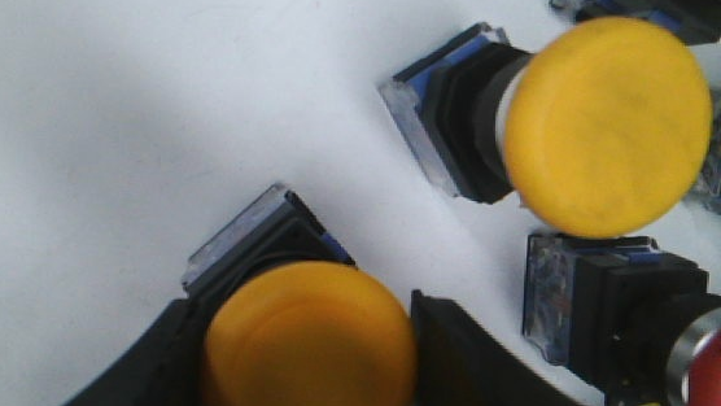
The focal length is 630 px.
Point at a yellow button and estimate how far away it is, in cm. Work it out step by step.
Position in the image: (610, 117)
Edge pixels: (567, 231), (649, 25)
Size in pixels = √((649 − 567)² + (231 − 25)²) = 222 px
Actual size ≈ 3.7 cm
Distance = focal length × actual size / size in pixels = 630 × 3.7 / 222 = 10.5 cm
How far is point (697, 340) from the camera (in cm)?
13.2
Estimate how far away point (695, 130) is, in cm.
11.3
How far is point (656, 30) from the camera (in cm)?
10.9
